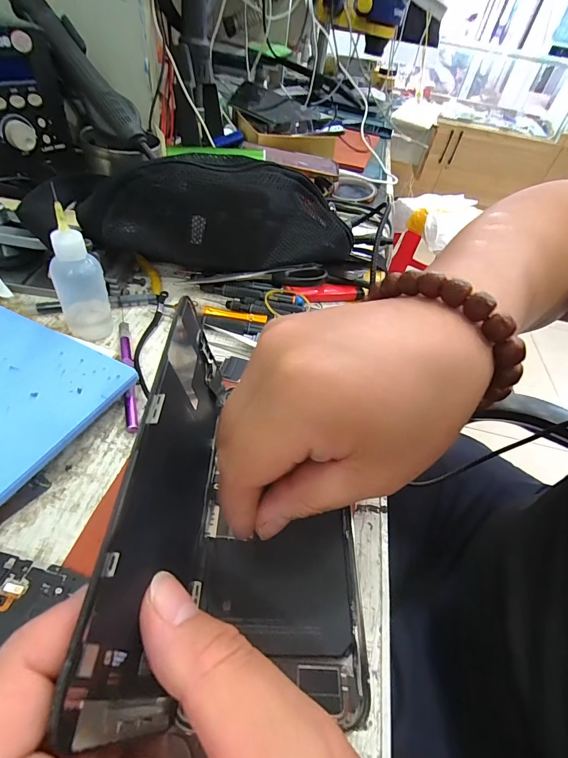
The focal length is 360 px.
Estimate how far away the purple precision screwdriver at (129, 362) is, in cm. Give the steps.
Edges: (124, 322), (132, 434)
Actual span across the view ~ 8.7 cm
Apparent span = sqrt((132 - 124)**2 + (434 - 322)**2) = 112 px
Depth = focal length * actual span / apparent span = 360 * 8.7 / 112 = 28.0 cm
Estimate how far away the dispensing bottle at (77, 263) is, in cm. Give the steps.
Edges: (51, 182), (105, 339)
Actual span across the view ~ 12.6 cm
Apparent span = sqrt((105 - 51)**2 + (339 - 182)**2) = 166 px
Depth = focal length * actual span / apparent span = 360 * 12.6 / 166 = 27.3 cm
